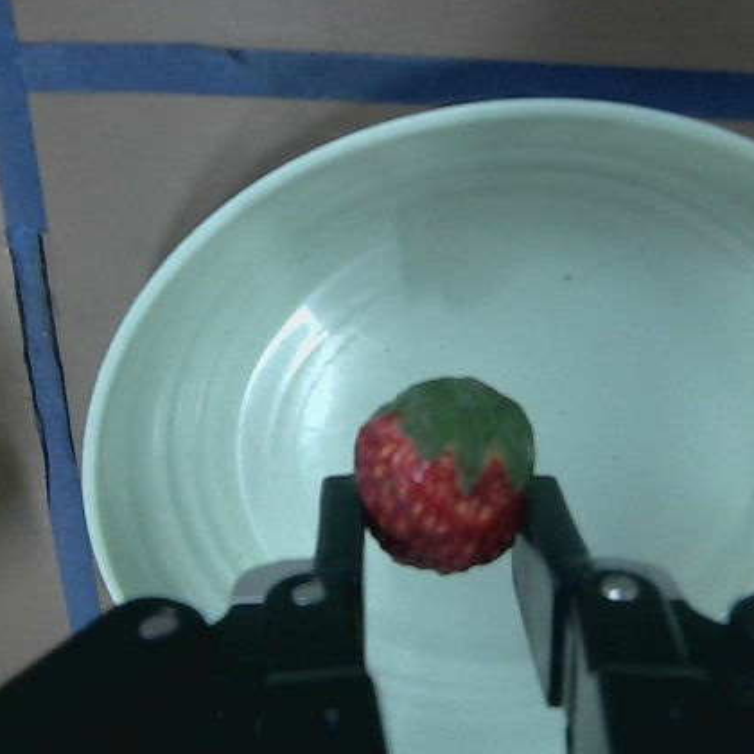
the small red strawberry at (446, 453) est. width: 30 millimetres.
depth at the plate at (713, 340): 189 millimetres.
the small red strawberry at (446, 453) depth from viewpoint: 138 millimetres.
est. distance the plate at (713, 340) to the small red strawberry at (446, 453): 84 millimetres.
